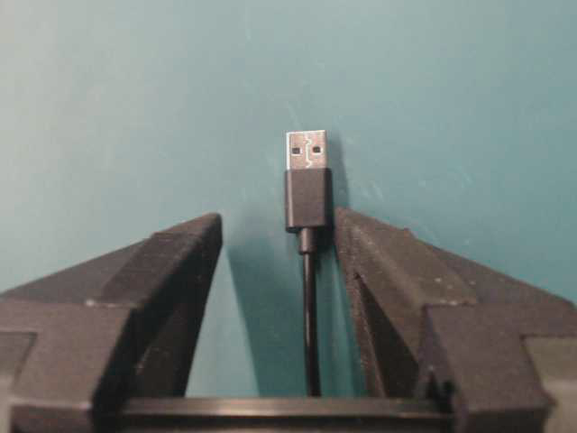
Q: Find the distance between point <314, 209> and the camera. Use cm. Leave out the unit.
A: 16.1
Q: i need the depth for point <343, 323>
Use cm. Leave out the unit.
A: 15.1
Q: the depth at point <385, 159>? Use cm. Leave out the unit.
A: 15.4
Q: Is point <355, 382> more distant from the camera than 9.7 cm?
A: yes
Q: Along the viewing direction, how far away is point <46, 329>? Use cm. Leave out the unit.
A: 7.7
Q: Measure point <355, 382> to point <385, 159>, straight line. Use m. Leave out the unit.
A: 0.058
